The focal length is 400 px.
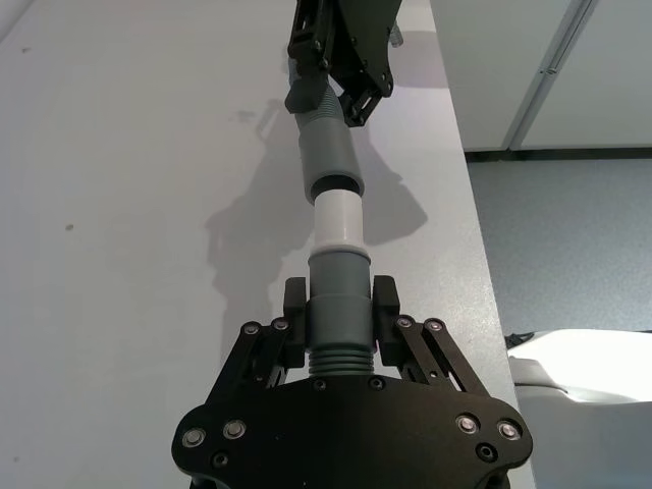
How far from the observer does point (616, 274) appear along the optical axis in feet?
3.598

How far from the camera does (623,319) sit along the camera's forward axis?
100.4cm

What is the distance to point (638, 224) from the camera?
1.244 metres

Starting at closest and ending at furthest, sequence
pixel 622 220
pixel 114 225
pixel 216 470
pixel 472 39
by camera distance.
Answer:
pixel 216 470 → pixel 114 225 → pixel 472 39 → pixel 622 220

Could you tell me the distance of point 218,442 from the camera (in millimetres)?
102

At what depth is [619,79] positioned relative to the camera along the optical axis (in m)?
1.067

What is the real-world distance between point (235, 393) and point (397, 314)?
70mm

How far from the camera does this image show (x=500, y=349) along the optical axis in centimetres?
26.8

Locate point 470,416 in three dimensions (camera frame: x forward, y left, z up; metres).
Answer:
(0.110, -0.040, -0.047)

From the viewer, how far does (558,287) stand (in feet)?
3.426

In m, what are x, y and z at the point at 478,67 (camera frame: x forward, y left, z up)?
(1.036, -0.398, 0.463)

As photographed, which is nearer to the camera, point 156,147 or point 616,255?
point 156,147

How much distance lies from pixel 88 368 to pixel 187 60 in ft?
1.159

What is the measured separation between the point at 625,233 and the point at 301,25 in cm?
136.1

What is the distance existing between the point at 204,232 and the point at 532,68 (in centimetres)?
107.7

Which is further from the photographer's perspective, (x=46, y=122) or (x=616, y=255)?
(x=616, y=255)

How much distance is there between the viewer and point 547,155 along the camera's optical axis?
1.420 metres

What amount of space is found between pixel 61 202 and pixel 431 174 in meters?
0.302

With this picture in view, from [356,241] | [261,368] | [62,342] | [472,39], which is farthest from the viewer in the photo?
[472,39]

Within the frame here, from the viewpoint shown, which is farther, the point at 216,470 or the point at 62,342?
the point at 62,342

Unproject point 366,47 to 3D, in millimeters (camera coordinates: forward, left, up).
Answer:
(226, -23, 112)

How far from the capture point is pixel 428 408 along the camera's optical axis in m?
0.110

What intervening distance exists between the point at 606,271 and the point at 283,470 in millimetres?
1276
